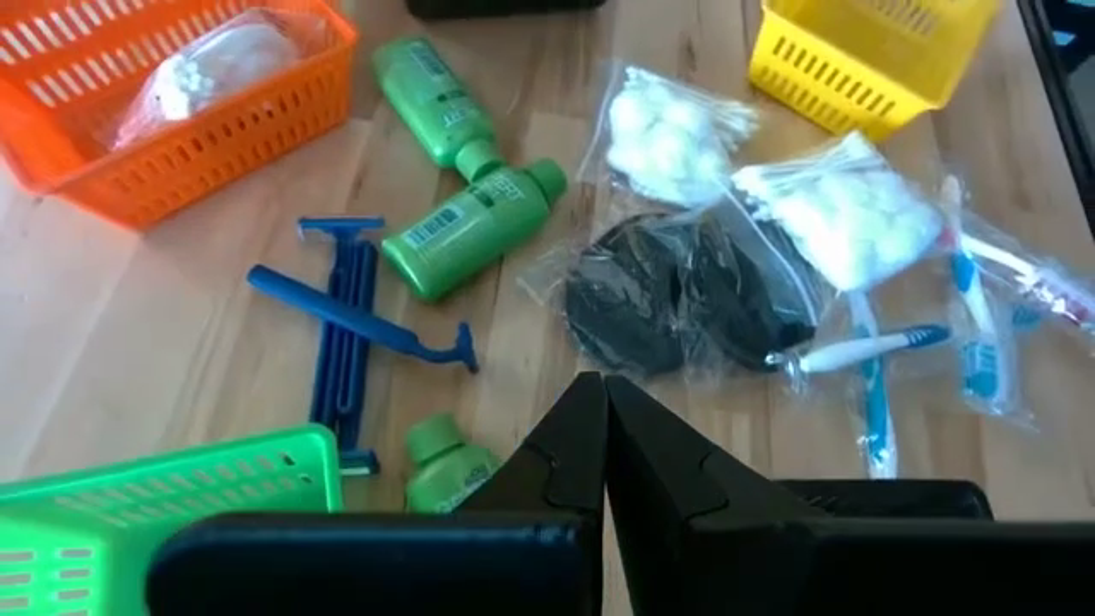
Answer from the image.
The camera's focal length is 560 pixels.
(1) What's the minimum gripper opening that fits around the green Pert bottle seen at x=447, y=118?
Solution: It measures about 3.7 centimeters.
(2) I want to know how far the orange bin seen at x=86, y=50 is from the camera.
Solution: Looks like 28.2 centimeters.
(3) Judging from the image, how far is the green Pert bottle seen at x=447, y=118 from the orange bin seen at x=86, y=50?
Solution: That's roughly 18.7 centimeters.
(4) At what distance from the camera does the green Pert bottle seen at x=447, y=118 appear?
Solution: 29.6 centimeters.
